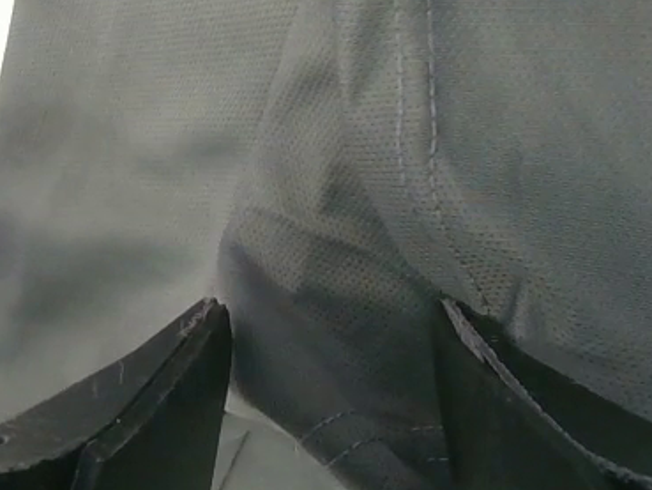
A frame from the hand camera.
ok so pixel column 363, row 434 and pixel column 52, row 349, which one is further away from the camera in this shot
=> pixel column 52, row 349
